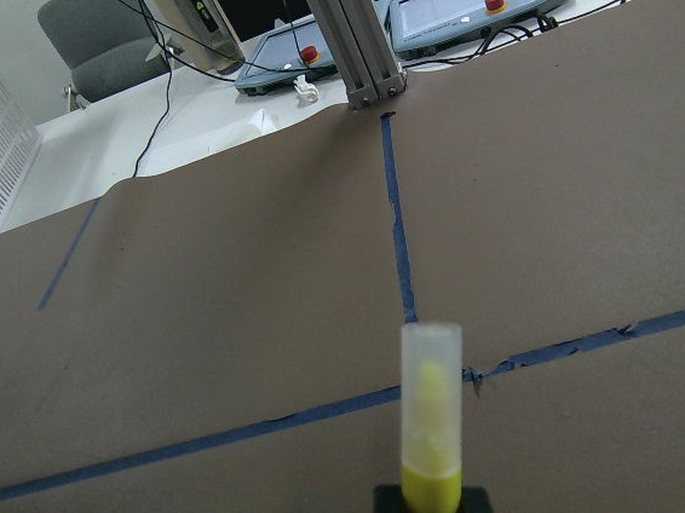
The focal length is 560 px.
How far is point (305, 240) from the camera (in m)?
0.51
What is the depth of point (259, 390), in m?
0.40
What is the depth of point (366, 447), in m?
0.34
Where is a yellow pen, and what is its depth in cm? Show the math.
Position in the image: (431, 386)
Edge pixels: (402, 418), (460, 418)
Span in the image = 460 - 402 = 58 px
Actual span ≈ 1.4 cm
Distance = focal length × actual span / span in the image = 560 × 1.4 / 58 = 13.5 cm
